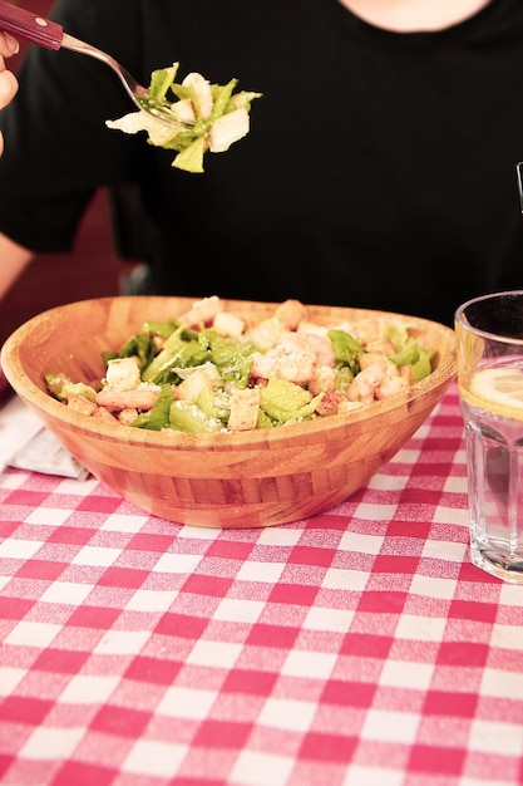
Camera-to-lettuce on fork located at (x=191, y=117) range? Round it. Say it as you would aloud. Eighty-four centimetres.
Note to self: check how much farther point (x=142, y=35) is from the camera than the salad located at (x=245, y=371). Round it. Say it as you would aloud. Twenty-nine centimetres.
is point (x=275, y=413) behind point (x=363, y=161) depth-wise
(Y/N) N.
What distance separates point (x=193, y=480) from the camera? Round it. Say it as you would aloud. Seventy-two centimetres.
